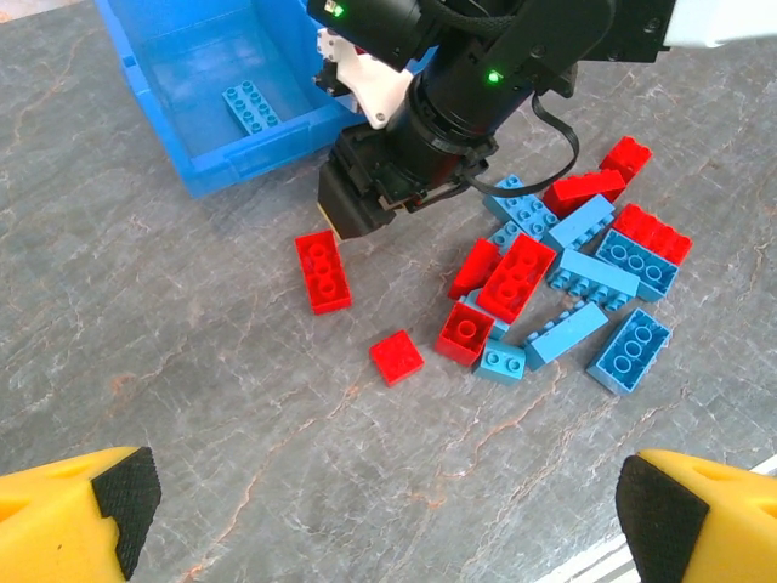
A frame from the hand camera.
Operator: Where, right or left, would the blue bin near (185, 51) be in a left-right mirrored copy of the picture?
Robot: Right
Operator: If the robot turned its wrist camera as little as possible so that the light blue brick near (629, 351) ended up dead centre, would it turn right or left?
Robot: Right
Operator: Is a leftward sweep from the image centre the one that risks meeting the blue bin near (185, 51)?
Robot: Yes
